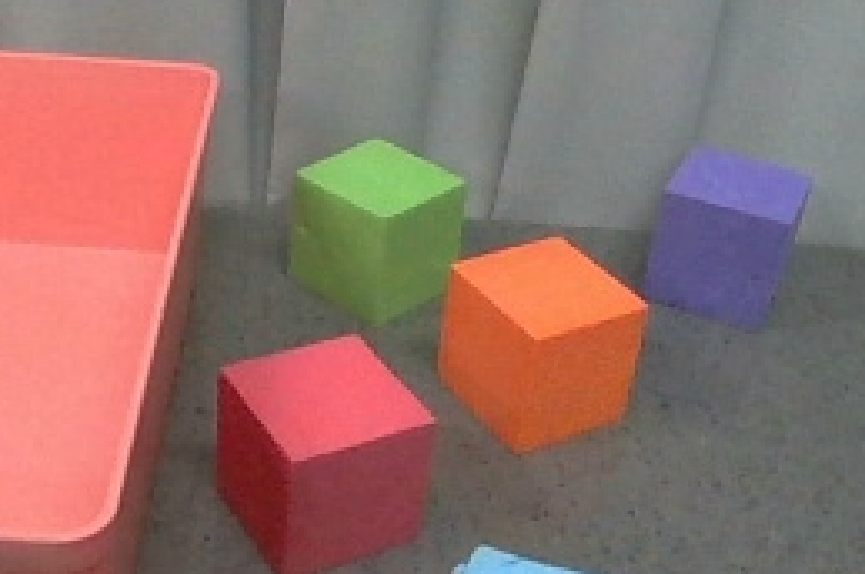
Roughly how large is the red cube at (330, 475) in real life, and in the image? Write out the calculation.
Real size ≈ 8.1 cm
Edges: (299, 347), (351, 558)
Apparent size = √((351 - 299)² + (558 - 347)²) = 217 px
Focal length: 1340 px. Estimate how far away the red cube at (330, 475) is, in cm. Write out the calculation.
Distance from the camera = focal length · real size / apparent size = 1340 · 8.1 / 217 = 50.0 cm
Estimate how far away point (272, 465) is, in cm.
47.2
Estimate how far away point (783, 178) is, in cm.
65.4
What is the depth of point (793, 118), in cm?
70.2
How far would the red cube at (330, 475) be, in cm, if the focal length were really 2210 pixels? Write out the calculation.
Distance from the camera = focal length · real size / apparent size = 2210 · 8.1 / 217 = 82.5 cm
